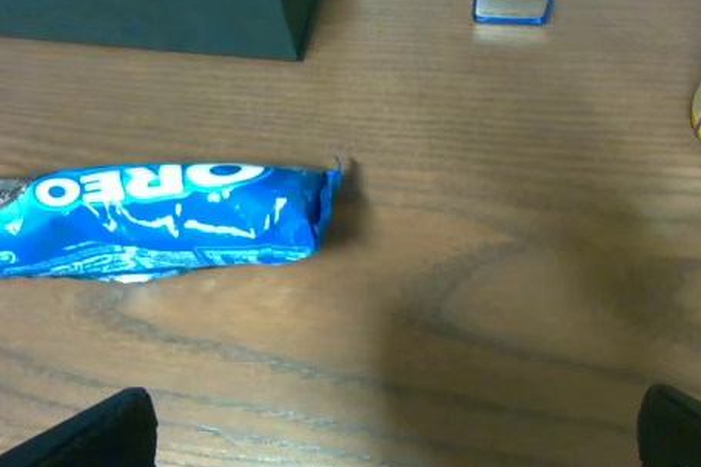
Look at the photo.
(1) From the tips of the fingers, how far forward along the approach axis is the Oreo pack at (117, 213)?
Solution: 98mm or so.
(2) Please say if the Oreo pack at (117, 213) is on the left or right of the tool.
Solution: My answer: left.
